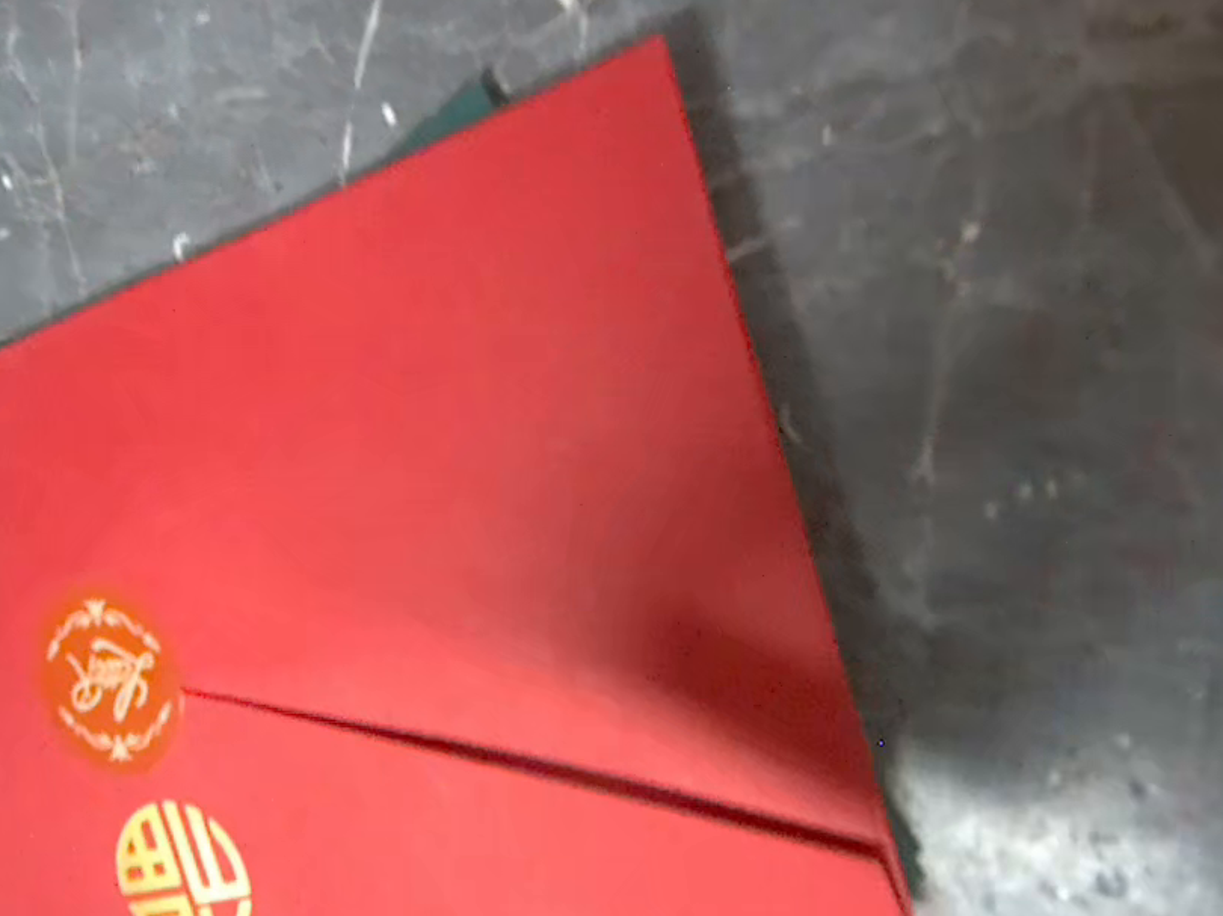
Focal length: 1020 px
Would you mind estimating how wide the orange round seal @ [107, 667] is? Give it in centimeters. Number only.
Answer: 2.6
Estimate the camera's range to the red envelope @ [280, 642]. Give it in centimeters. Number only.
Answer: 15.3
